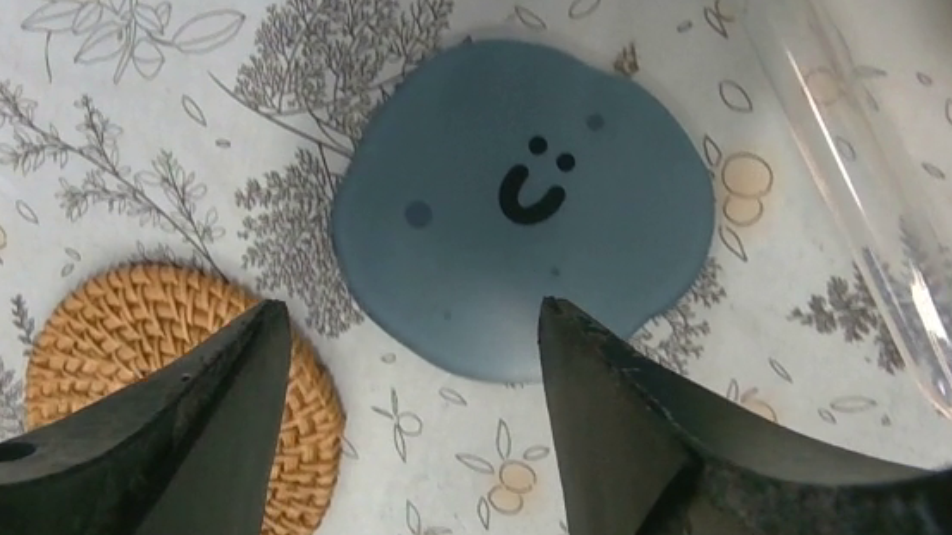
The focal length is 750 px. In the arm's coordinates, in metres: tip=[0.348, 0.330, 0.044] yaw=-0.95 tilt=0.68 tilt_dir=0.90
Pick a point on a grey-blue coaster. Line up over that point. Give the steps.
Grey-blue coaster: at (529, 190)
Where the gripper would land: (449, 265)
Error right in the picture ≈ 0.020 m
Error up in the picture ≈ 0.019 m
Picture right, in the arm's axes = (cos(yaw), sin(yaw)) = (cos(-0.95), sin(-0.95)) = (0.582, -0.813)
Picture up, in the arm's axes = (-sin(yaw), cos(yaw)) = (0.813, 0.582)
Move = error right · picture right + error up · picture up = 0.020 · (0.582, -0.813) + 0.019 · (0.813, 0.582) = (0.027, -0.005) m
Goal = tip + move = (0.348, 0.330) + (0.027, -0.005) = (0.375, 0.325) m
Distance to move = √(0.027² + (-0.005)²) = 0.027 m
Lined up already (within 0.02 m)? 0.027 ≥ 0.02, so no
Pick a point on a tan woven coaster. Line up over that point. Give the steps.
Tan woven coaster: at (143, 310)
Where the gripper would land: (449, 265)
Error right in the picture ≈ -0.085 m
Error up in the picture ≈ -0.017 m
Picture right, in the arm's axes = (cos(yaw), sin(yaw)) = (cos(-0.95), sin(-0.95)) = (0.582, -0.813)
Picture up, in the arm's axes = (-sin(yaw), cos(yaw)) = (0.813, 0.582)
Move = error right · picture right + error up · picture up = -0.085 · (0.582, -0.813) + (-0.017) · (0.813, 0.582) = (-0.063, 0.059) m
Goal = tip + move = (0.348, 0.330) + (-0.063, 0.059) = (0.285, 0.389) m
Distance to move = √((-0.063)² + 0.059²) = 0.086 m
Lined up already (within 0.02 m)? 0.086 ≥ 0.02, so no
